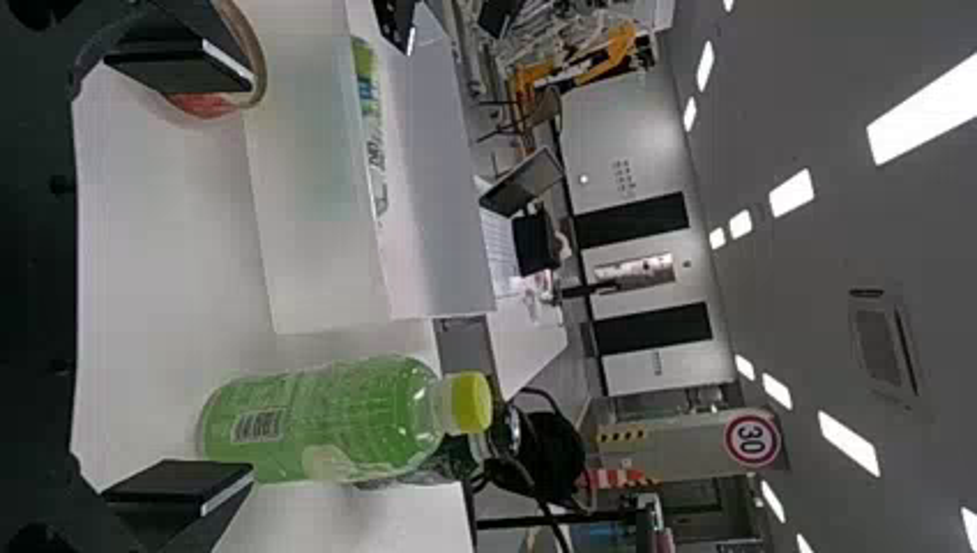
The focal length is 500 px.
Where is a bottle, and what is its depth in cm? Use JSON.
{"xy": [351, 420], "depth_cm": 24.0}
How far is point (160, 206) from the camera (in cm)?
26.5
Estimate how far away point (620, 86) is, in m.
7.32
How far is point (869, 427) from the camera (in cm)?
398.2
